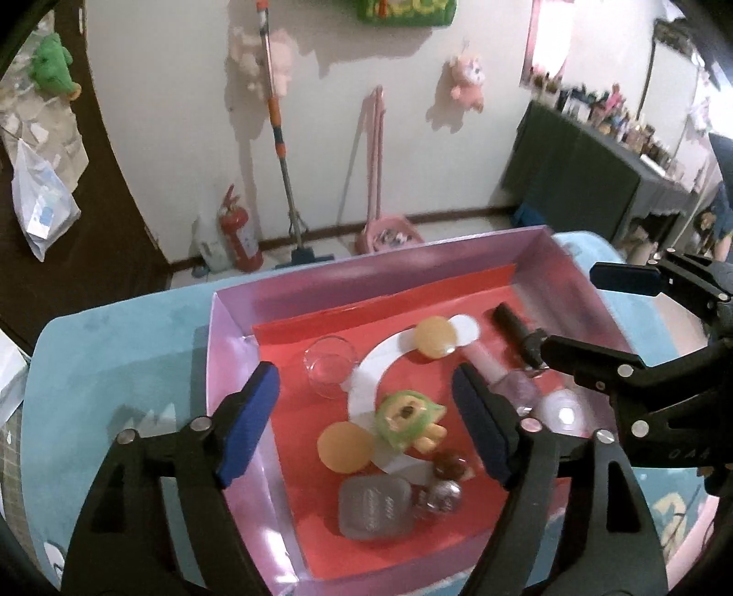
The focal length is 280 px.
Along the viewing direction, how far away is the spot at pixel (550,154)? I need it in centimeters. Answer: about 96.3 cm
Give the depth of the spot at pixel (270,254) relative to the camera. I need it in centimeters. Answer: about 130.3 cm
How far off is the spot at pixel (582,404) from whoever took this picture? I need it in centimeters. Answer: about 19.7 cm
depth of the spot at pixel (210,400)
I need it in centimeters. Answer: about 14.1 cm
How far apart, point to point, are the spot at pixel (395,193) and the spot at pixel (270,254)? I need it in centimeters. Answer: about 65.9 cm
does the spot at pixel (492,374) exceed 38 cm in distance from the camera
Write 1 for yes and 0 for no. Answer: 0
